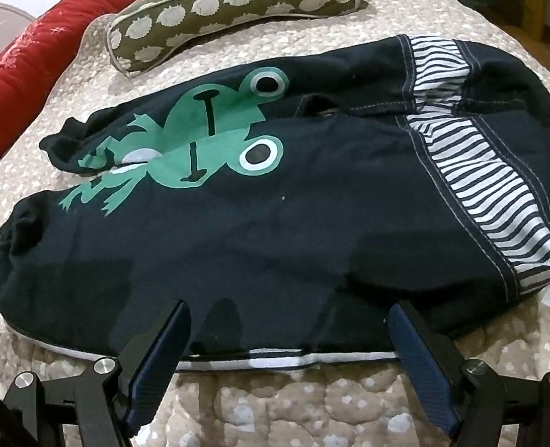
<question>Depth of the waistband at (487, 185) from the viewer?
[A] 195 millimeters
[B] 130 millimeters
[C] 86 millimeters
[D] 57 millimeters</question>
<answer>B</answer>
<question>Depth of pixel (244, 421) from the viewer?
[A] 31 millimeters
[B] 71 millimeters
[C] 108 millimeters
[D] 47 millimeters</question>
<answer>C</answer>
<question>Depth of pixel (182, 425) from the viewer?
[A] 273 millimeters
[B] 70 millimeters
[C] 174 millimeters
[D] 110 millimeters</question>
<answer>D</answer>
<question>Depth of pixel (497, 175) from the viewer?
[A] 127 millimeters
[B] 203 millimeters
[C] 323 millimeters
[D] 80 millimeters</question>
<answer>A</answer>
